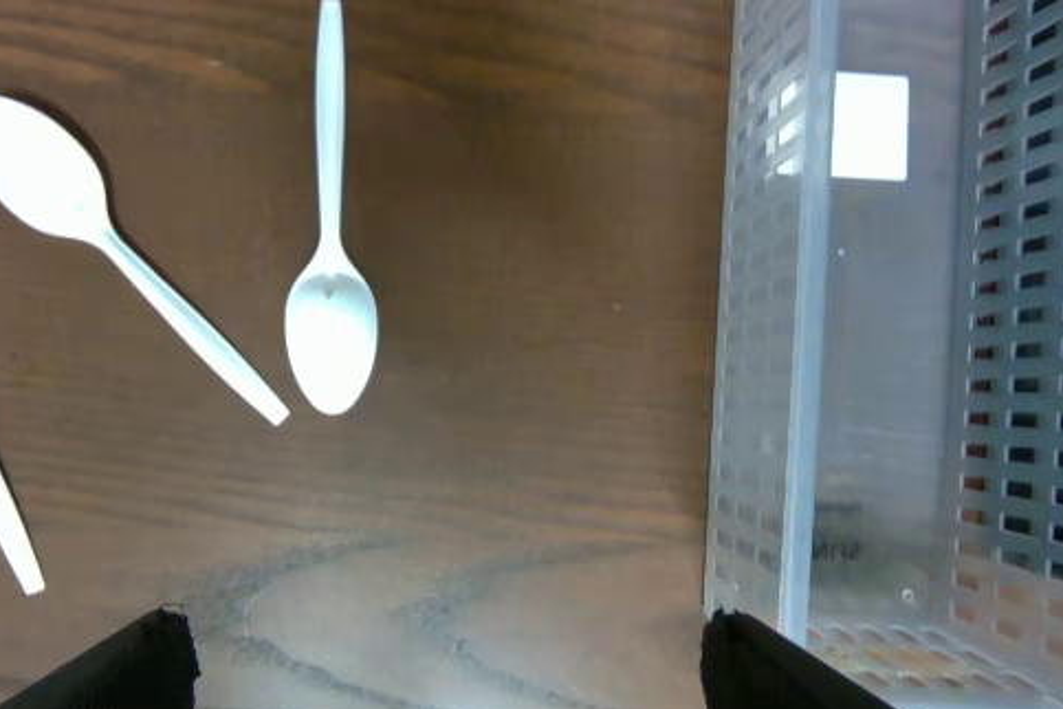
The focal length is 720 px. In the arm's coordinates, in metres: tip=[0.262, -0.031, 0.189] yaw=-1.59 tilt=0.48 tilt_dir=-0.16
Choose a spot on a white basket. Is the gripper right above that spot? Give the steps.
White basket: pixel (927, 461)
Where the gripper would land: (404, 491)
Error right in the image ≈ 0.226 m
Error up in the image ≈ 0.012 m
Image right, in the arm's axes = (cos(yaw), sin(yaw)) = (cos(-1.59), sin(-1.59)) = (-0.019, -1.000)
Image up, in the arm's axes = (-sin(yaw), cos(yaw)) = (1.000, -0.019)
Move = error right * image right + error up * image up = 0.226 * (-0.019, -1.000) + 0.012 * (1.000, -0.019) = (0.008, -0.226) m
Target = tip + move = (0.262, -0.031) + (0.008, -0.226) = (0.270, -0.257) m
Length of the move = sqrt(0.008^2 + (-0.226)^2) = 0.226 m
Lined up (within 0.02 m)? 0.226 >= 0.02, so no
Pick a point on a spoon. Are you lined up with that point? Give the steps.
Spoon: pixel (36, 168)
Where the gripper would land: (404, 491)
Error right in the image ≈ -0.148 m
Error up in the image ≈ 0.128 m
Image right, in the arm's axes = (cos(yaw), sin(yaw)) = (cos(-1.59), sin(-1.59)) = (-0.019, -1.000)
Image up, in the arm's axes = (-sin(yaw), cos(yaw)) = (1.000, -0.019)
Move = error right * image right + error up * image up = -0.148 * (-0.019, -1.000) + 0.128 * (1.000, -0.019) = (0.131, 0.146) m
Target = tip + move = (0.262, -0.031) + (0.131, 0.146) = (0.393, 0.115) m
Length of the move = sqrt(0.131^2 + 0.146^2) = 0.196 m
Lined up (within 0.02 m)? 0.196 >= 0.02, so no
